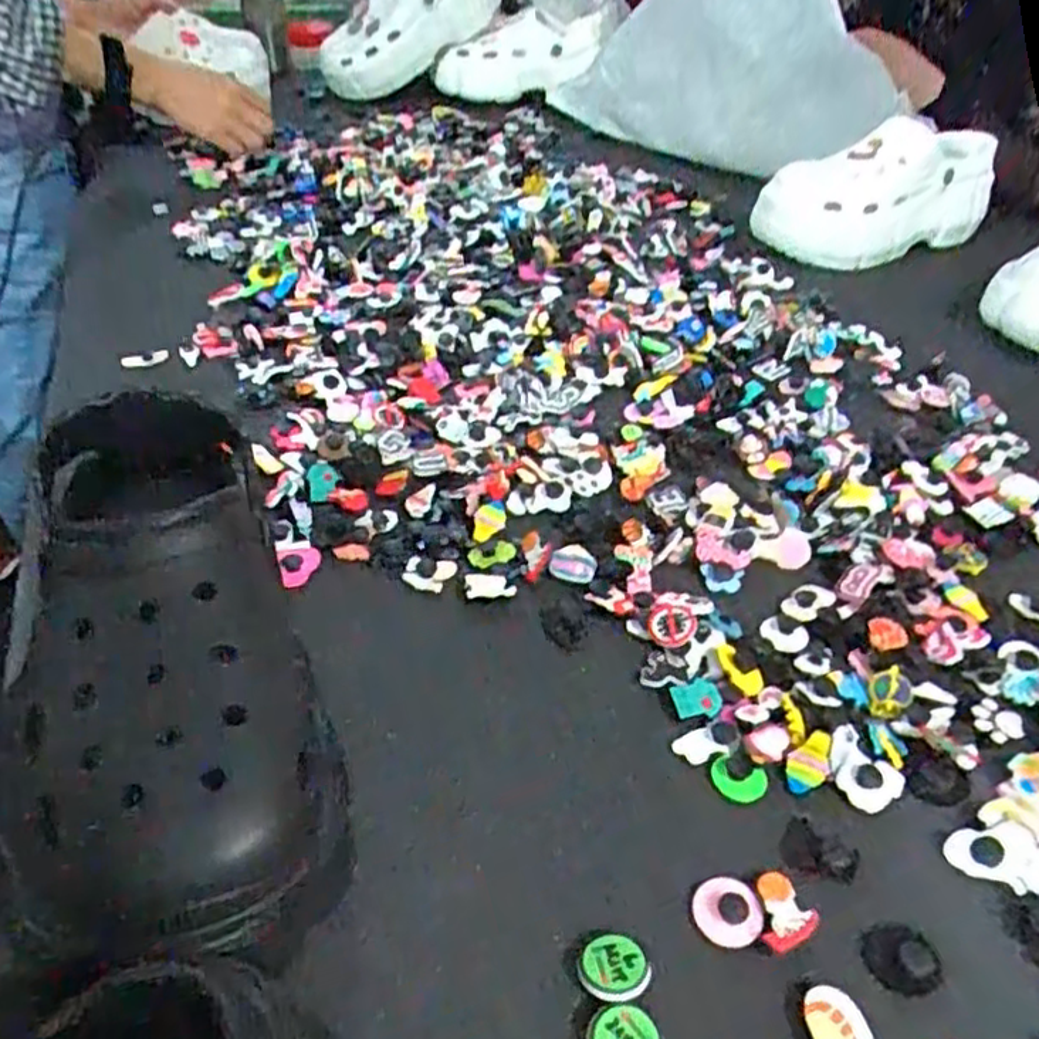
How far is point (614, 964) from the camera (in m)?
0.310
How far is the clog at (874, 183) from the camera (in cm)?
85.0
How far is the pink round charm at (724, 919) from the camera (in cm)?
33.4
